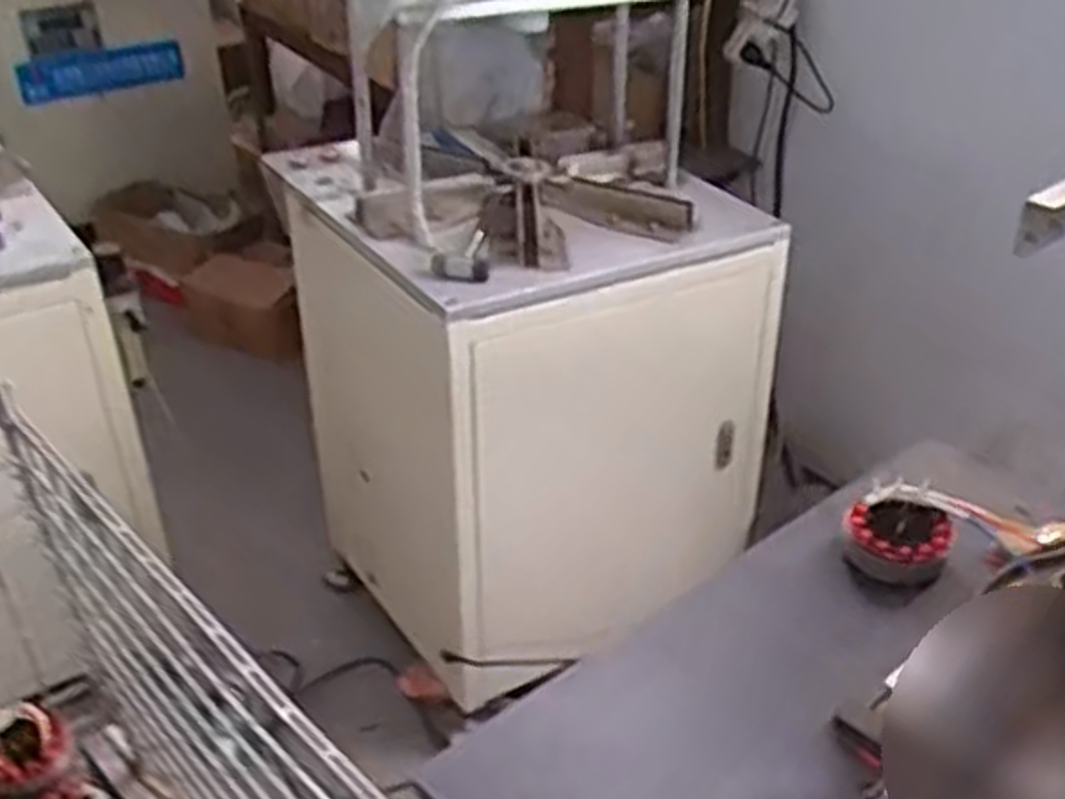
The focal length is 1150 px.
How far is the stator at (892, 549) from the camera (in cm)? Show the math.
Edge pixels: (842, 540), (954, 540)
Actual span: about 9.3 cm
Span in pixels = 954 - 842 = 112 px
Distance = focal length * actual span / span in pixels = 1150 * 9.3 / 112 = 95.5 cm
